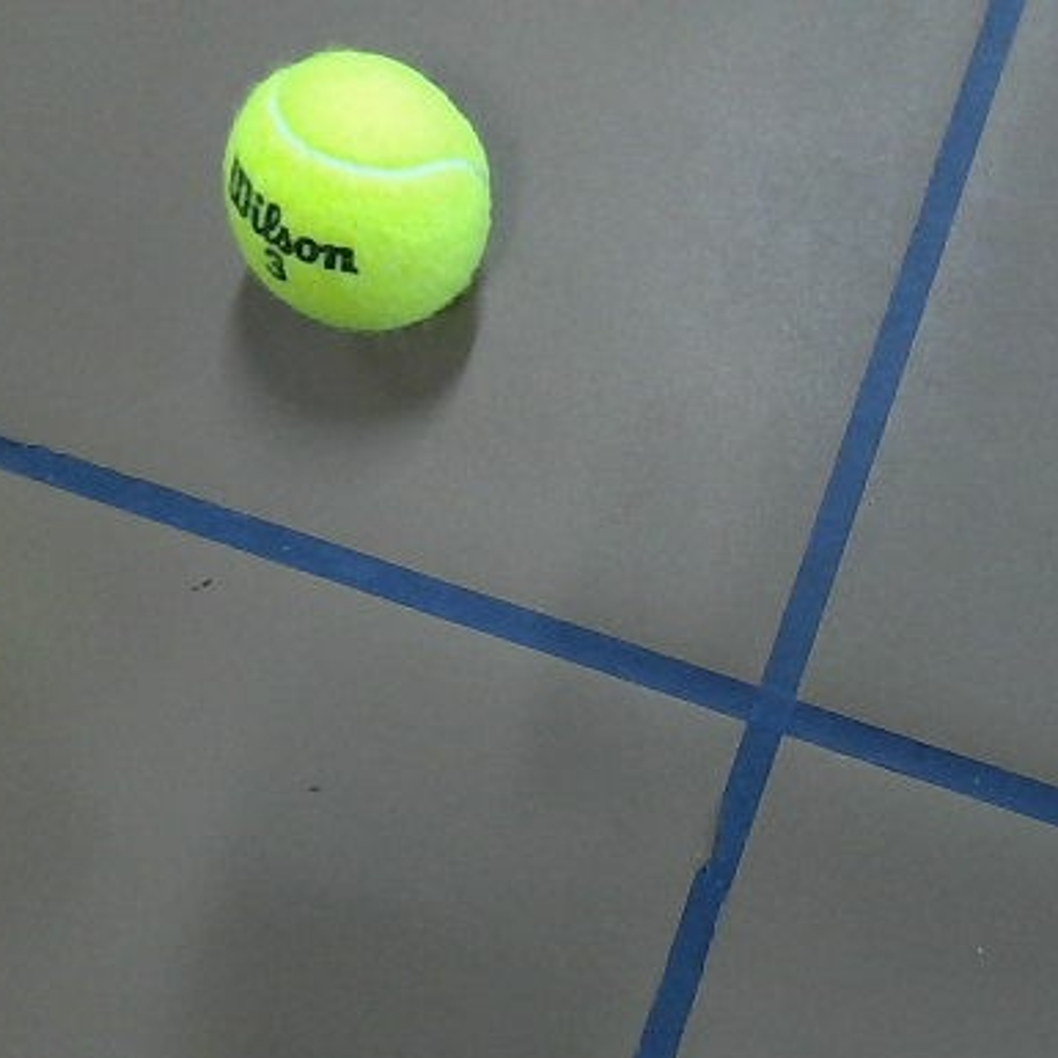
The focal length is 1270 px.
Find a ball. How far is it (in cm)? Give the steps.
Position in the image: (355, 166)
Opposite edges: (225, 200), (488, 179)
Apparent span = √((488 − 225)² + (200 − 179)²) = 264 px
Real span ≈ 6.5 cm
Depth = focal length × real span ÷ apparent span = 1270 × 6.5 ÷ 264 = 31.3 cm
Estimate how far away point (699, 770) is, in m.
0.345
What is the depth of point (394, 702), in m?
0.347
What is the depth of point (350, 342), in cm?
36.1
